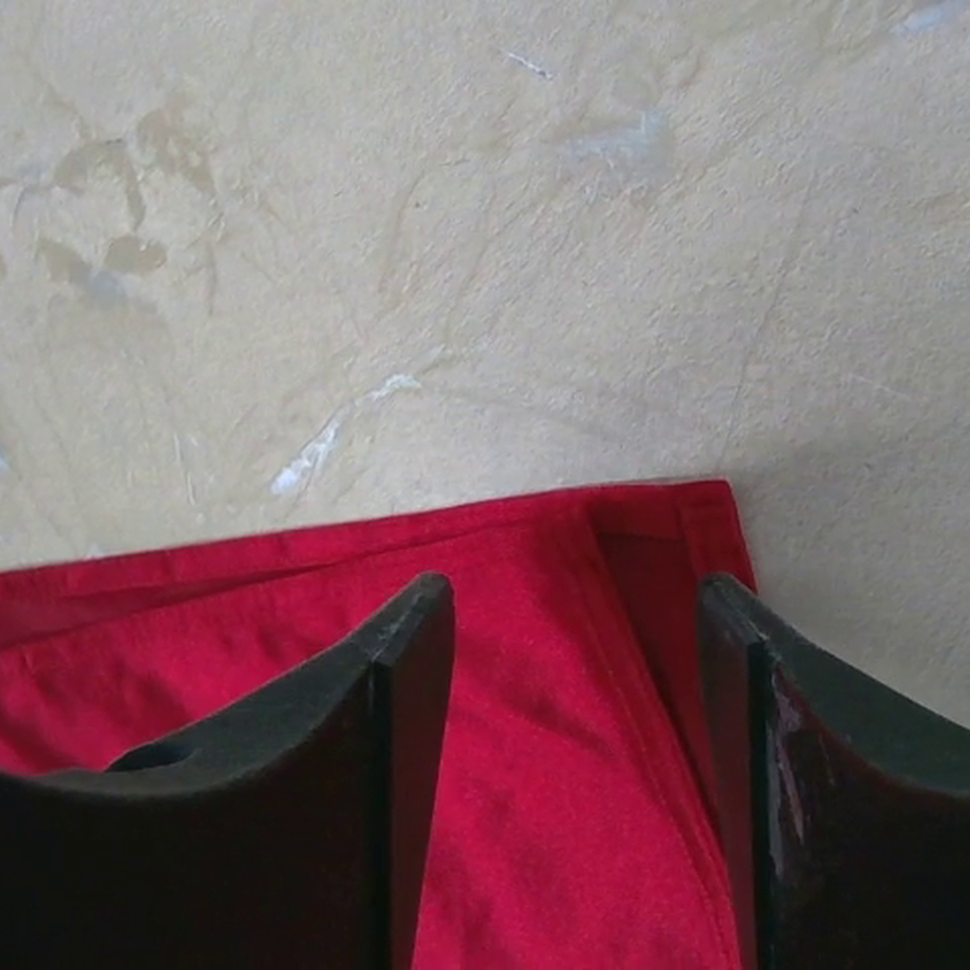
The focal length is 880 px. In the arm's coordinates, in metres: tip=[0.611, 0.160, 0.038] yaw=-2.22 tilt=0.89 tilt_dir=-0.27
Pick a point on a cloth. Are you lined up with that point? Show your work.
Cloth: pixel (45, 665)
Spot straight below the gripper: (608, 574)
Gap right in the image ~ -0.163 m
Gap up in the image ~ -0.037 m
Image right, in the arm's axes = (cos(yaw), sin(yaw)) = (cos(-2.22), sin(-2.22)) = (-0.605, -0.797)
Image up, in the arm's axes = (-sin(yaw), cos(yaw)) = (0.797, -0.605)
Move = gap right * image right + gap up * image up = -0.163 * (-0.605, -0.797) + (-0.037) * (0.797, -0.605) = (0.069, 0.152) m
Goal = tip + move = (0.611, 0.160) + (0.069, 0.152) = (0.680, 0.312) m
Distance to move = sqrt(0.069**2 + 0.152**2) = 0.167 m
Lined up (within 0.02 m)? 0.167 >= 0.02, so no
